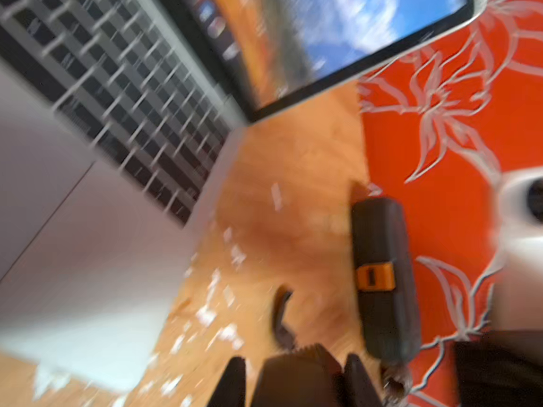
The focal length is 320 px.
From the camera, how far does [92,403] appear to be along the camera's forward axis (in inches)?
6.76

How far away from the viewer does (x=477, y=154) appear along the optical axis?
25.28 inches

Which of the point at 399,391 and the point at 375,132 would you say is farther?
the point at 375,132

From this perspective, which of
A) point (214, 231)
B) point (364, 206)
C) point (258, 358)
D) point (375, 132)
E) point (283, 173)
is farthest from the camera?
point (375, 132)

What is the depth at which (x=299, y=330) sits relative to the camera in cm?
35.3

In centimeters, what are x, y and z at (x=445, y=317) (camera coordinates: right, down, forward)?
(36.5, 22.3, 65.0)

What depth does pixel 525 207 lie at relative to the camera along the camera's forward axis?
14.5 centimetres

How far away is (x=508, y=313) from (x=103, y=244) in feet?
0.69

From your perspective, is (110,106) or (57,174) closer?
(57,174)

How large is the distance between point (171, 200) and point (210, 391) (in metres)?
0.13

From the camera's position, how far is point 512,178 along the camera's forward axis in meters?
0.15

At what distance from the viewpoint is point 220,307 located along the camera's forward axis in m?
0.26

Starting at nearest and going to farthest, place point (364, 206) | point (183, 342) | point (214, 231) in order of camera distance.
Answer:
point (183, 342) < point (214, 231) < point (364, 206)

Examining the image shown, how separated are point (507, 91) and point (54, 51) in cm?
76.4

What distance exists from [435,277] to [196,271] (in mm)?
596

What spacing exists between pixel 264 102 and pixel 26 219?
19.3 cm

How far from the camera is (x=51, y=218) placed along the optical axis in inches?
6.31

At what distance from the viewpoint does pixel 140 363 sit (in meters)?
0.18

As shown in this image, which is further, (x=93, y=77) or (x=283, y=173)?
(x=283, y=173)

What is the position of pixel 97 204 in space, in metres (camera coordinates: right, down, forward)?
(-0.094, 0.000, 0.179)

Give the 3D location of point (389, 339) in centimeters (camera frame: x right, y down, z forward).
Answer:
(18.0, 19.2, 47.7)

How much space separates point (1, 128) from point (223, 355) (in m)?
0.20

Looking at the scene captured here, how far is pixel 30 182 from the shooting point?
155 millimetres
